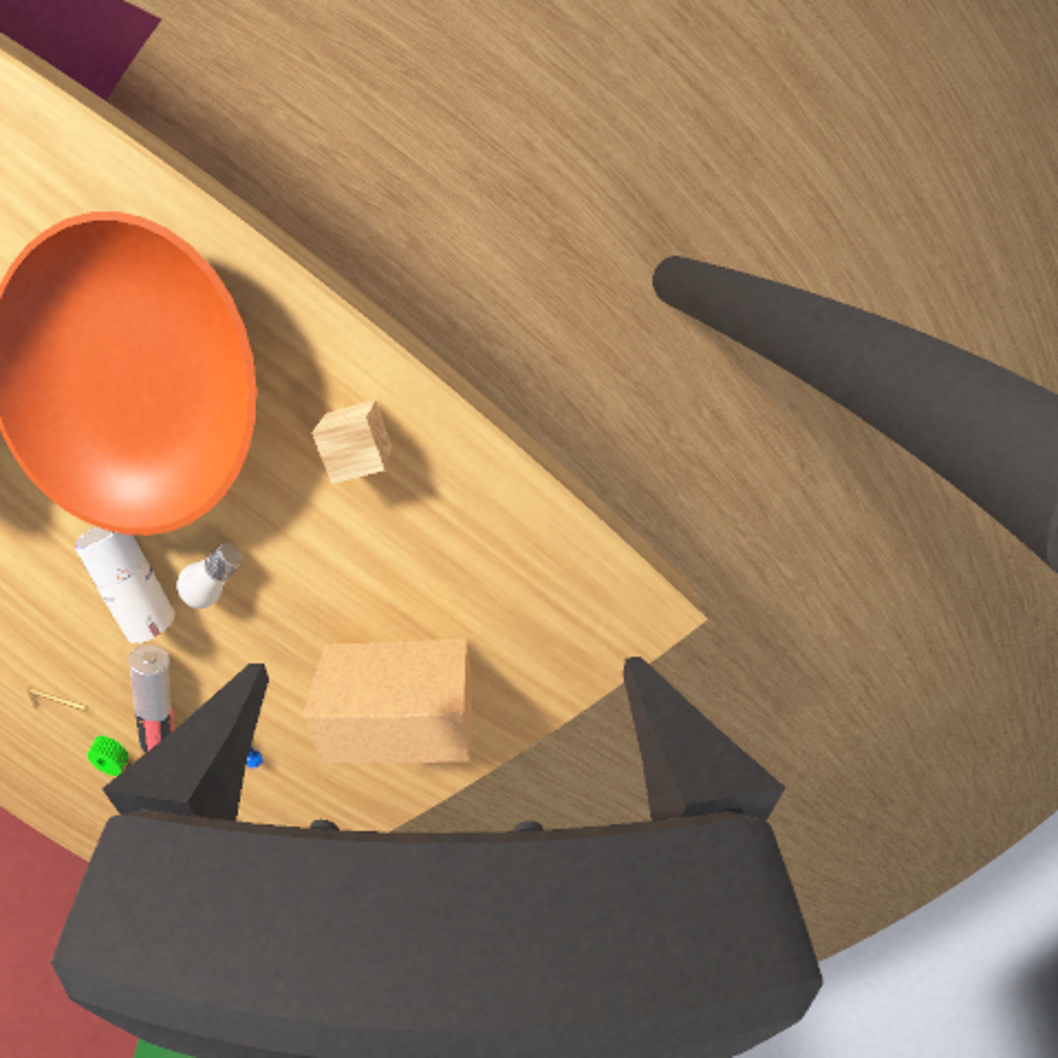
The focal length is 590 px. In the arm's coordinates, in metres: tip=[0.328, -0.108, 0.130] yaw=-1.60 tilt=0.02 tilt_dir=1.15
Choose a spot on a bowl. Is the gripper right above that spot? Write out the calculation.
Bowl: at (122, 373)
Spot straight below the gripper: (455, 509)
Gap right in the picture: about -0.123 m
Gap up in the picture: about 0.064 m
Picture right, in the arm's axes = (cos(yaw), sin(yaw)) = (cos(-1.60), sin(-1.60)) = (-0.029, -1.000)
Picture up, in the arm's axes = (-sin(yaw), cos(yaw)) = (1.000, -0.029)
Move = gap right * picture right + gap up * picture up = -0.123 * (-0.029, -1.000) + 0.064 * (1.000, -0.029) = (0.068, 0.121) m
New position = tip + move = (0.328, -0.108) + (0.068, 0.121) = (0.396, 0.013) m
Distance to move = sqrt(0.068^2 + 0.121^2) = 0.139 m
Lined up (within 0.02 m)? 0.139 >= 0.02, so no
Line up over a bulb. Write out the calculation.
Bulb: at (208, 576)
Spot straight below the gripper: (455, 509)
Gap right in the picture: about -0.099 m
Gap up in the picture: about -0.019 m
Picture right, in the arm's axes = (cos(yaw), sin(yaw)) = (cos(-1.60), sin(-1.60)) = (-0.029, -1.000)
Picture up, in the arm's axes = (-sin(yaw), cos(yaw)) = (1.000, -0.029)
Move = gap right * picture right + gap up * picture up = -0.099 * (-0.029, -1.000) + (-0.019) * (1.000, -0.029) = (-0.016, 0.100) m
New position = tip + move = (0.328, -0.108) + (-0.016, 0.100) = (0.312, -0.008) m
Distance to move = sqrt((-0.016)^2 + 0.100^2) = 0.101 m
Lined up to begin with (within 0.02 m)? 0.101 >= 0.02, so no
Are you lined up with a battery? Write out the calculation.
Battery: at (126, 583)
Spot straight below the gripper: (455, 509)
Gap right in the picture: about -0.137 m
Gap up in the picture: about -0.018 m
Picture right, in the arm's axes = (cos(yaw), sin(yaw)) = (cos(-1.60), sin(-1.60)) = (-0.029, -1.000)
Picture up, in the arm's axes = (-sin(yaw), cos(yaw)) = (1.000, -0.029)
Move = gap right * picture right + gap up * picture up = -0.137 * (-0.029, -1.000) + (-0.018) * (1.000, -0.029) = (-0.014, 0.138) m
New position = tip + move = (0.328, -0.108) + (-0.014, 0.138) = (0.314, 0.030) m
Distance to move = sqrt((-0.014)^2 + 0.138^2) = 0.139 m
Lined up (within 0.02 m)? 0.139 >= 0.02, so no
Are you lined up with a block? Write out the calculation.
Block: at (353, 441)
Spot straight below the gripper: (455, 509)
Gap right in the picture: about -0.030 m
Gap up in the picture: about 0.036 m
Picture right, in the arm's axes = (cos(yaw), sin(yaw)) = (cos(-1.60), sin(-1.60)) = (-0.029, -1.000)
Picture up, in the arm's axes = (-sin(yaw), cos(yaw)) = (1.000, -0.029)
Move = gap right * picture right + gap up * picture up = -0.030 * (-0.029, -1.000) + 0.036 * (1.000, -0.029) = (0.037, 0.029) m
New position = tip + move = (0.328, -0.108) + (0.037, 0.029) = (0.365, -0.079) m
Distance to move = sqrt(0.037^2 + 0.029^2) = 0.047 m
Lined up (within 0.02 m)? 0.047 >= 0.02, so no
